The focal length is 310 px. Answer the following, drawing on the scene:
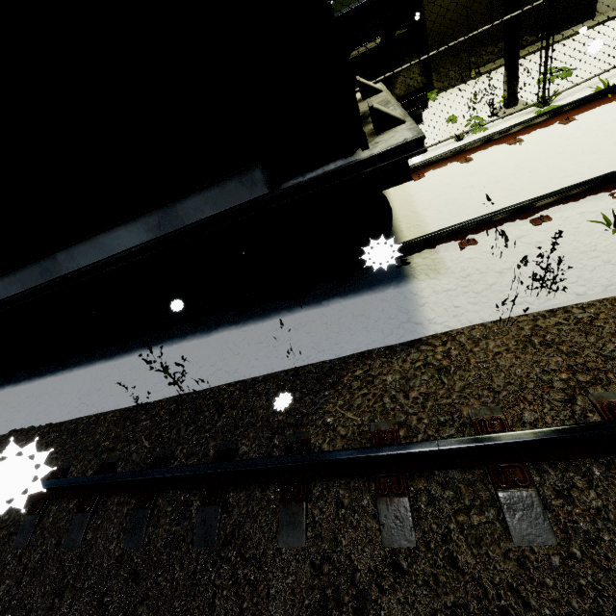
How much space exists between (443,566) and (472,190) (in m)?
4.19

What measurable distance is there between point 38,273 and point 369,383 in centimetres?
410

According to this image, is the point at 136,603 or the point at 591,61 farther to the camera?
the point at 591,61

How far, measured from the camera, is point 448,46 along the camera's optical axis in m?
4.94

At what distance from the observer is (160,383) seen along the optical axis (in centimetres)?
396

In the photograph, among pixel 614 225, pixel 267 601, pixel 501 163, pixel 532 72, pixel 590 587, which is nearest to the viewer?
pixel 590 587

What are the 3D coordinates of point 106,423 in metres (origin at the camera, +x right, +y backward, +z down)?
(-2.50, -3.82, 1.44)

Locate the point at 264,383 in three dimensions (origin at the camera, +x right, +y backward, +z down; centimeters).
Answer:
(-47, -332, 81)

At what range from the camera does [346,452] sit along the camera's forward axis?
2148 millimetres

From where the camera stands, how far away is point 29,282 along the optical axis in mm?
3805

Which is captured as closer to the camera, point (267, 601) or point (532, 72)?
point (267, 601)

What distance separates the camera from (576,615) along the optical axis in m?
1.44

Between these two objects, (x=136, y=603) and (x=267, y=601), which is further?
(x=136, y=603)

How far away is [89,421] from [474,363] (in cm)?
459

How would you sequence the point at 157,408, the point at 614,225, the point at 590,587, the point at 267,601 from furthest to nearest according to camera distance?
the point at 157,408 → the point at 614,225 → the point at 267,601 → the point at 590,587

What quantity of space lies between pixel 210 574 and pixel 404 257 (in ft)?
11.2

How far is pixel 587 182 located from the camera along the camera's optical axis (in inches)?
123

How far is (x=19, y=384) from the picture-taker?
5.33 metres

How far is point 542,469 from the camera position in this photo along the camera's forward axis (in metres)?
1.85

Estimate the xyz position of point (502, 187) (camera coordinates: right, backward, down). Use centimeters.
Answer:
(250, -395, -155)

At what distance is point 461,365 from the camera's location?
8.42 feet

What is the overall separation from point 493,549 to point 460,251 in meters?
2.66

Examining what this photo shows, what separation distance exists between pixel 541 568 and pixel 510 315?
1893 millimetres
